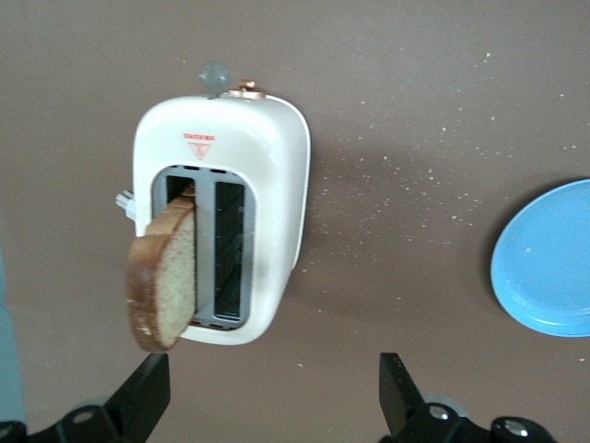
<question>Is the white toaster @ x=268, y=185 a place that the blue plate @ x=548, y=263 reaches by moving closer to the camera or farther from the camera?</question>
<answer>closer</answer>
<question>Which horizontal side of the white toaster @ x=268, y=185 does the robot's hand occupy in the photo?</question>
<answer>right</answer>
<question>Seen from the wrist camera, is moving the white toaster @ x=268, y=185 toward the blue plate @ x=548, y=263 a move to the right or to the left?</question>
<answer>right</answer>
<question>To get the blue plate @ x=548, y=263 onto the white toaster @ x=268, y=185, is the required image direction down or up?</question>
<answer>up</answer>
